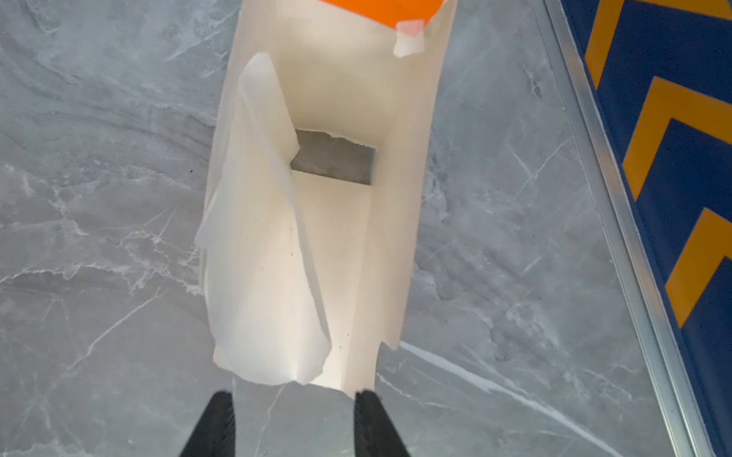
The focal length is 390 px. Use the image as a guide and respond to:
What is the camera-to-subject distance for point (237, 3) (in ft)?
0.74

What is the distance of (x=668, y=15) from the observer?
0.27 meters

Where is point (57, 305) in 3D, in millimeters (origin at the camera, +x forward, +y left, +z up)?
(183, 159, -38)

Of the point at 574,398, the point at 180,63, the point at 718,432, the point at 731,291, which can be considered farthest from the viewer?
the point at 718,432

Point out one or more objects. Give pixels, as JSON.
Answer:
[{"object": "open bag", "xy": [366, 92]}]

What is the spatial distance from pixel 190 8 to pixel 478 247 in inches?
8.60

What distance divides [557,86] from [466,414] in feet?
0.63

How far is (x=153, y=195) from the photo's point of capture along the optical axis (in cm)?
20.0

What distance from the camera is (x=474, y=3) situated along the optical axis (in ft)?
0.85

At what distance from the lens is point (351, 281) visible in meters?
0.22

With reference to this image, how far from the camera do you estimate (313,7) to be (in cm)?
11.3

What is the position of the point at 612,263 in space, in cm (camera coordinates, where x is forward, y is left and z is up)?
(25.5, -13.7, -1.7)

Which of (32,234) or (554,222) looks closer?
(32,234)

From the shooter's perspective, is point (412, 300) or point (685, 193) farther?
point (685, 193)

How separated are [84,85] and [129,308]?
4.85 inches

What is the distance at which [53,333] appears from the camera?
7.15 inches

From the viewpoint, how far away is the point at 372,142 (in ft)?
0.73

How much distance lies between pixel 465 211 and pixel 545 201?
0.05 meters
